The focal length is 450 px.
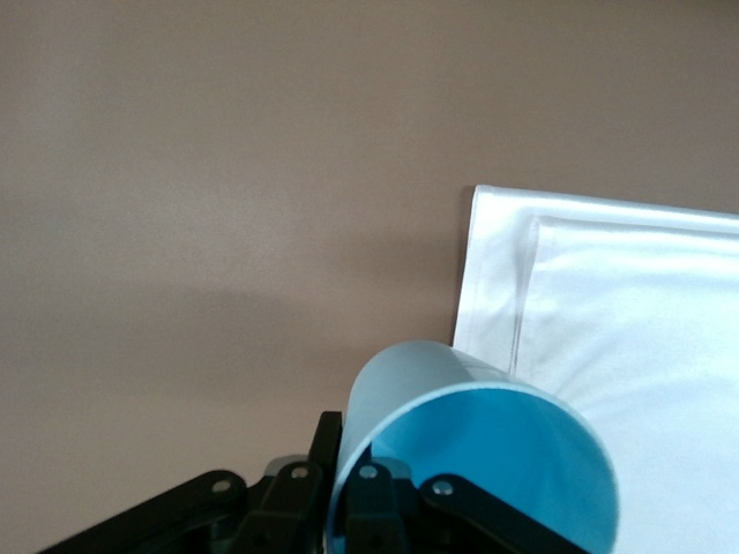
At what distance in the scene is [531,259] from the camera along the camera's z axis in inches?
11.79

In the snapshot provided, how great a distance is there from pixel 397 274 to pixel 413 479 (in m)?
0.140

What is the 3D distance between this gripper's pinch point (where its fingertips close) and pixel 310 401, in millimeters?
150

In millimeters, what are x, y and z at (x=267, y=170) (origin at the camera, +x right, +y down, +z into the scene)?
(-70, -74, 297)

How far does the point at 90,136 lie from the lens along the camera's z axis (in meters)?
0.294

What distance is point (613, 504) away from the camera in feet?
0.435

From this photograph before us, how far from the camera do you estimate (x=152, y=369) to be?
30.6 centimetres

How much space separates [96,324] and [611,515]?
314 mm

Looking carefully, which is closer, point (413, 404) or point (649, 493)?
point (413, 404)

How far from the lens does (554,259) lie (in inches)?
11.79

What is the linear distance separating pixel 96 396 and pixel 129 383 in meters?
0.025

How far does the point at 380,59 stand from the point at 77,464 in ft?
1.137

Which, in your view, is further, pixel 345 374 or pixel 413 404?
pixel 345 374

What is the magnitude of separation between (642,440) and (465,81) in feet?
0.913

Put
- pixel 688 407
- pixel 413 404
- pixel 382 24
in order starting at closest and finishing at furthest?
pixel 413 404, pixel 382 24, pixel 688 407

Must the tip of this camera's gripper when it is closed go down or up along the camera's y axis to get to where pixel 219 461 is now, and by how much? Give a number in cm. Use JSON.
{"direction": "down", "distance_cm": 6.3}

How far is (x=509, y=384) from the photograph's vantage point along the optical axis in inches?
5.40

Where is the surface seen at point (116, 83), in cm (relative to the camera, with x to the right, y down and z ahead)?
(-16.9, -13.0, 29.1)

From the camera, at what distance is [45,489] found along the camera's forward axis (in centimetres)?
31.1

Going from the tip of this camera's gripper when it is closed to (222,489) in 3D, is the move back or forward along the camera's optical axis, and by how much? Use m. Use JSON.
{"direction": "back", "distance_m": 0.056}

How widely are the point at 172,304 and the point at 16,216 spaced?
0.387 ft

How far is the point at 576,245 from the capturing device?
0.299 metres

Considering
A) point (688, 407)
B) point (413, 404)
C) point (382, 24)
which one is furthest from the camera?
point (688, 407)

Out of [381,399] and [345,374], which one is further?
[345,374]

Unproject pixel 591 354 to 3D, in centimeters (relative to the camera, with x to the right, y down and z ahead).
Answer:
(15.1, 5.0, 30.8)

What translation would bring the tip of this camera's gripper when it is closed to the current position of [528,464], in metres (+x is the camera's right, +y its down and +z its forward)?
(0.071, 0.009, 0.009)

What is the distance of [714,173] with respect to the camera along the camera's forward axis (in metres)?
0.301
